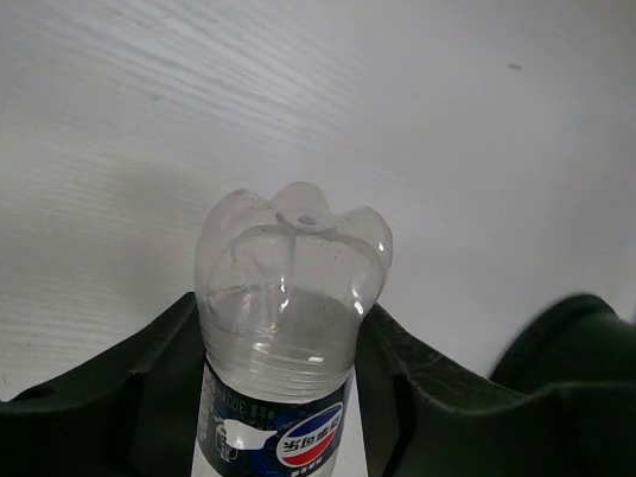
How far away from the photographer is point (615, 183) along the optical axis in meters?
0.428

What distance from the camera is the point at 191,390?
0.373 feet

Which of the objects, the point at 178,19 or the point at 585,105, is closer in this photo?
the point at 178,19

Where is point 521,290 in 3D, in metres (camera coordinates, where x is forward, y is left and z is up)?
(0.399, -0.173, -0.044)

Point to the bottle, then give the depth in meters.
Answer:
(287,354), 0.118 meters

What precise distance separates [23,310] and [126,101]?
10.0 centimetres

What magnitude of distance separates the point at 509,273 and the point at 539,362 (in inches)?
3.67

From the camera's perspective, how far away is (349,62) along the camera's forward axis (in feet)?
0.796

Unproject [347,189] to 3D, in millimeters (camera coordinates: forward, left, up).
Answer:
(266, -16, 28)

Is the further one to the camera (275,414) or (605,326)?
(605,326)

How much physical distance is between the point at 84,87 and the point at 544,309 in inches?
16.09

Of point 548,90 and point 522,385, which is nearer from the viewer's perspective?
point 548,90

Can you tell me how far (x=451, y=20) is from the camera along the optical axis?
0.270 meters

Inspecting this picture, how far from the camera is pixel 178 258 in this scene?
225 millimetres

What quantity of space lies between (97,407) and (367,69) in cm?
22.6

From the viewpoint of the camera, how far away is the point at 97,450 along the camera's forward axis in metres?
0.062

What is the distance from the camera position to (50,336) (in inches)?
7.97

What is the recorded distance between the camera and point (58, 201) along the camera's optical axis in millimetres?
189
